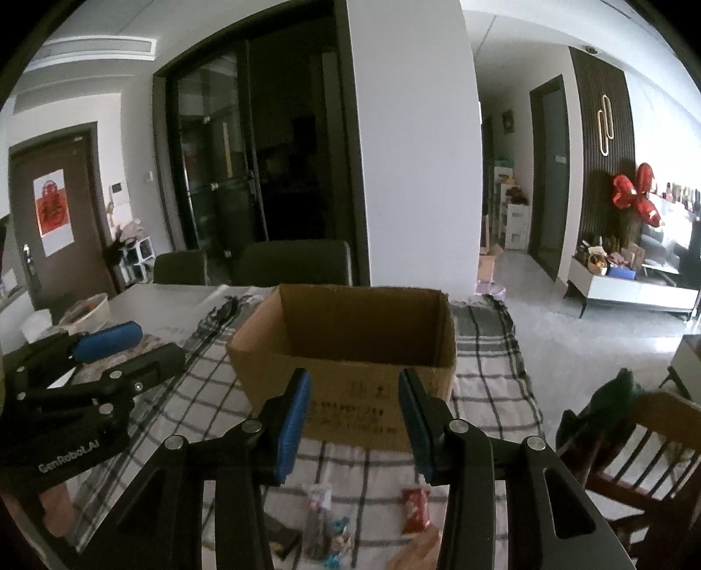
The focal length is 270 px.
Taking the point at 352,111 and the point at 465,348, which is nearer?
the point at 465,348

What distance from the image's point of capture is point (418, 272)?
1.424 metres

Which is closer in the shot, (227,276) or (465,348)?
(465,348)

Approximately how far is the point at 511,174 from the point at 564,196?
142.8cm

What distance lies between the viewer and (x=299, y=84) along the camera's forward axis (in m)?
1.196

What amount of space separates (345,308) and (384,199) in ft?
3.468

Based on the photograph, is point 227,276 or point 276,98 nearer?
point 276,98

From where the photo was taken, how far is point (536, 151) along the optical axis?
7.412 feet

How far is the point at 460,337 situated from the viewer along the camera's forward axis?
1.572ft

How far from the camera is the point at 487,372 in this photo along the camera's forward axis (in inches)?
15.33

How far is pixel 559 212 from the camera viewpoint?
206.6cm

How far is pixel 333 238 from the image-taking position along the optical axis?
164.2 centimetres

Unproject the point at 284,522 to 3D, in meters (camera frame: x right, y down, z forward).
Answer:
(-0.076, 0.238, 0.212)

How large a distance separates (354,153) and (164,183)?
4.828 feet

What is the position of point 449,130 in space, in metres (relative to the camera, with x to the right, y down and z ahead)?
(0.447, -0.806, 1.030)

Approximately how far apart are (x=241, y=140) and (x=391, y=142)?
0.960 metres

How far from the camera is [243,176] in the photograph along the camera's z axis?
149.2cm

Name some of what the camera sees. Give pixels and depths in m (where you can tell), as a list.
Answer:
- clear packet (319,517)
- red snack packet (414,511): 0.207 m
- wooden chair (648,460)
- tan packet (416,552)
